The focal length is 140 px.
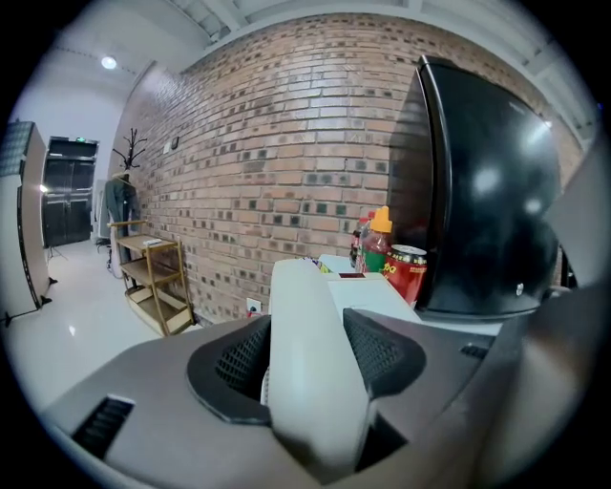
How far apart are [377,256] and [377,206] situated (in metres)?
0.368

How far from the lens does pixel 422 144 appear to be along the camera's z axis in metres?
0.191

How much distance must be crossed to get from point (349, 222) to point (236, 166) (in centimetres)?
61.7

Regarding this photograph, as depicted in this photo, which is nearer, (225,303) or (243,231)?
(243,231)

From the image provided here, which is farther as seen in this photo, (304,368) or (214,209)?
(214,209)

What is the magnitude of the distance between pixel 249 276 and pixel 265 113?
844 mm

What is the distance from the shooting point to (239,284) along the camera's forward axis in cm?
75.3

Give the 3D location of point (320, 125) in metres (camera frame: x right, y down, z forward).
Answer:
(0.055, -0.499, 0.513)

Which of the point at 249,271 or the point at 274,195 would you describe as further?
the point at 249,271

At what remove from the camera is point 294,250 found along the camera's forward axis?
0.634m

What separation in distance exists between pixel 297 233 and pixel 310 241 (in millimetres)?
67

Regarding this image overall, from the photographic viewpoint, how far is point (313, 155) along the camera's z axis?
1.784ft

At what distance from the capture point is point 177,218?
2.701ft

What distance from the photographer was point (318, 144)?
53.1 cm

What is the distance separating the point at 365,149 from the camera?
49.0 cm

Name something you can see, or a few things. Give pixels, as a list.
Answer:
- telephone handset (303, 287)

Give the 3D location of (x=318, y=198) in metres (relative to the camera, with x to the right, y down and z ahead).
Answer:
(0.045, -0.182, 0.571)

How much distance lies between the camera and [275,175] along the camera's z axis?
59.9 centimetres
